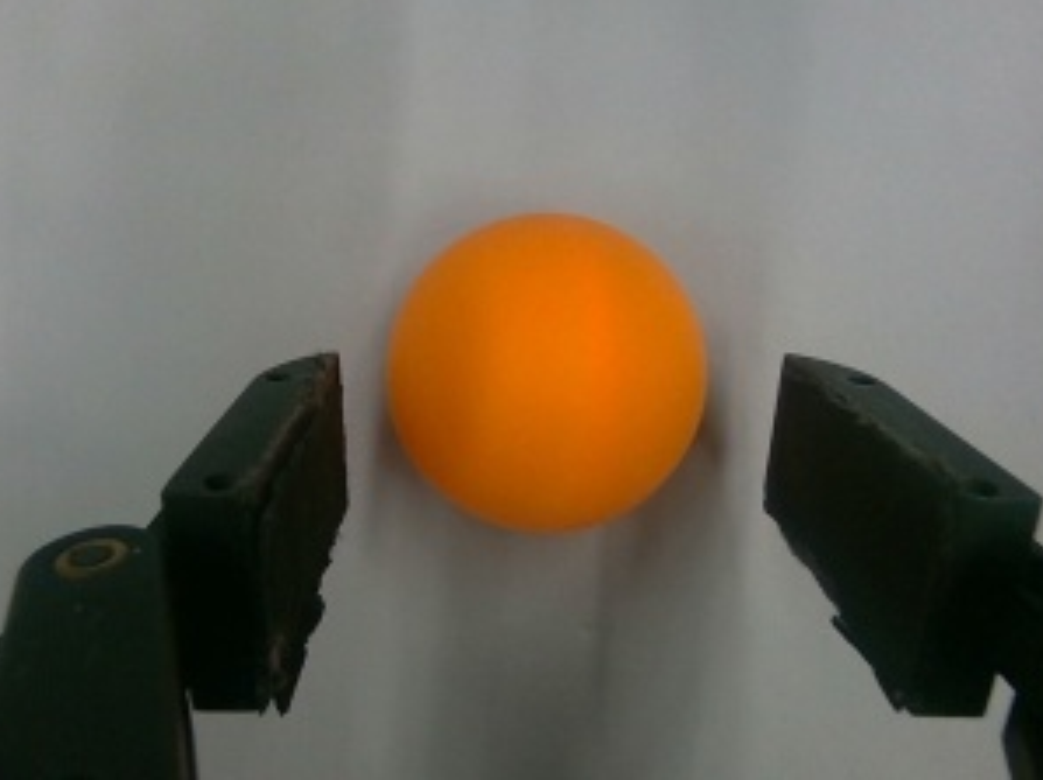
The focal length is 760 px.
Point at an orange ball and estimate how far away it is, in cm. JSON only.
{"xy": [547, 337], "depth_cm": 8.5}
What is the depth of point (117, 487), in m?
0.124
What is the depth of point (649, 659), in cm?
12.1
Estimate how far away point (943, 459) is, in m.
0.069
